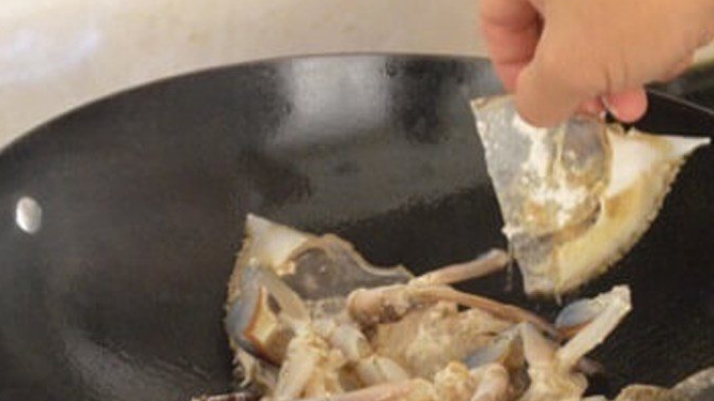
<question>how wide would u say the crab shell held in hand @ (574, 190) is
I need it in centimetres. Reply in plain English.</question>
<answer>The crab shell held in hand @ (574, 190) measures 6.4 cm across.</answer>
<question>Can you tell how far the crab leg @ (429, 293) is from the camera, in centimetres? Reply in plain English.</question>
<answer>The range from the camera to the crab leg @ (429, 293) is 73.9 cm.</answer>
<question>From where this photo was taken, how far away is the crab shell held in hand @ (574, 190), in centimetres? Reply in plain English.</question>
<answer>In this image, the depth of the crab shell held in hand @ (574, 190) is roughly 73.3 cm.</answer>
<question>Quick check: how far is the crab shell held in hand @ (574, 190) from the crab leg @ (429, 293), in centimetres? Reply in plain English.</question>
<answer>The Euclidean distance from the crab shell held in hand @ (574, 190) to the crab leg @ (429, 293) measures 6.4 cm.</answer>
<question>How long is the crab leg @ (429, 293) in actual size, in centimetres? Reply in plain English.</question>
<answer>Taking its longest dimension, the crab leg @ (429, 293) measures about 7.6 cm.</answer>
